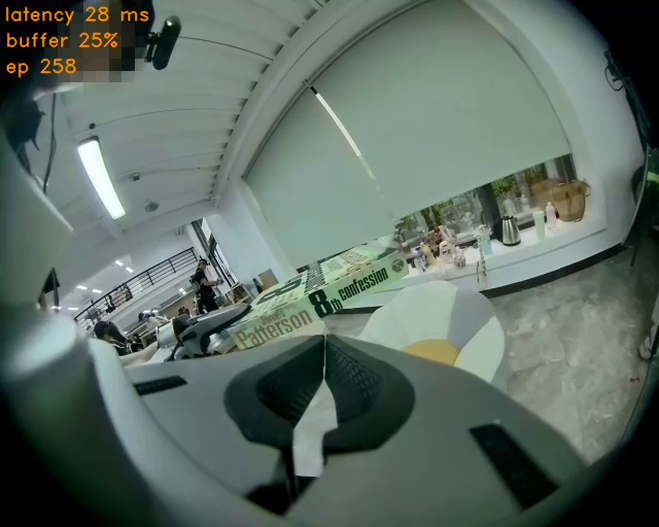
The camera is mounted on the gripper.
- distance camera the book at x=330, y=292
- Roughly 19.5 cm.
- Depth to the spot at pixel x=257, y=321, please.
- Looks like 19.0 cm.
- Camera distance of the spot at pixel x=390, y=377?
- I'd estimate 5.6 cm.
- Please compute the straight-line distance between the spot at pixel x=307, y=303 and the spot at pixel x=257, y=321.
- Around 7.3 cm, point to point.
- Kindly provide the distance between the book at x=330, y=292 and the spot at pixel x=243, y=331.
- That's roughly 13.3 cm.
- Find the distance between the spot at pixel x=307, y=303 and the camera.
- Approximately 19.4 cm.
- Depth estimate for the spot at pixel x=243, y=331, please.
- Its depth is about 18.9 cm.
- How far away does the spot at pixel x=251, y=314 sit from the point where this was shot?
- Somewhere near 21.2 cm.
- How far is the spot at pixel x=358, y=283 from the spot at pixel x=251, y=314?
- Looks like 16.3 cm.
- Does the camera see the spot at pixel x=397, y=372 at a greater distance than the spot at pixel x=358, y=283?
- no
